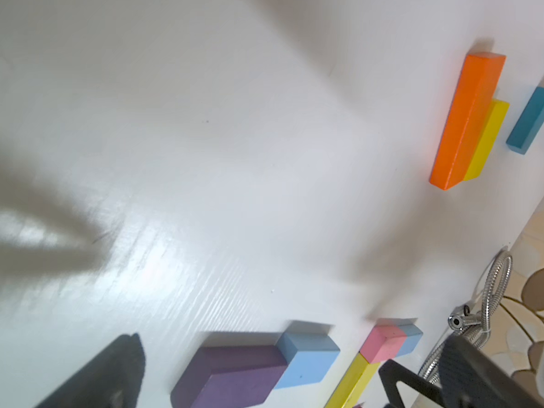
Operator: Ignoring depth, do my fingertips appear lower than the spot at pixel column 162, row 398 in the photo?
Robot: No.
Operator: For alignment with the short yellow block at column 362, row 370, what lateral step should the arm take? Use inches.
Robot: 2.6 inches right.
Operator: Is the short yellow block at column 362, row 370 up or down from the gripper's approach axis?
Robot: Down.
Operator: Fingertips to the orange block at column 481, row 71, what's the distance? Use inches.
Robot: 7.5 inches.
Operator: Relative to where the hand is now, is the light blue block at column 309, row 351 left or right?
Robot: Right.
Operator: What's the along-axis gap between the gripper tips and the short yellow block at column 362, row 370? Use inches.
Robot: 4.8 inches.
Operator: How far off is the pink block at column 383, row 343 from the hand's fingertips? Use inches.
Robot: 9.2 inches.
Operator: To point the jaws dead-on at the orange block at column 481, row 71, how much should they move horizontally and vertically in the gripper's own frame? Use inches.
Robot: 4.7 inches right, then 2.2 inches up.
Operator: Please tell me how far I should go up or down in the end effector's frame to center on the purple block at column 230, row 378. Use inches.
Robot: 2.5 inches down.
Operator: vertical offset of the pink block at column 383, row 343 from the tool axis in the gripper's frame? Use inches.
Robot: 6.8 inches down.
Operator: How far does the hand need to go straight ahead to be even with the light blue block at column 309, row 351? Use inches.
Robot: 2.6 inches.
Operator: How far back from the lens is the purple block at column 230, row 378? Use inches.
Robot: 5.9 inches.
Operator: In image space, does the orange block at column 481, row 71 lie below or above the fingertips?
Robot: Above.
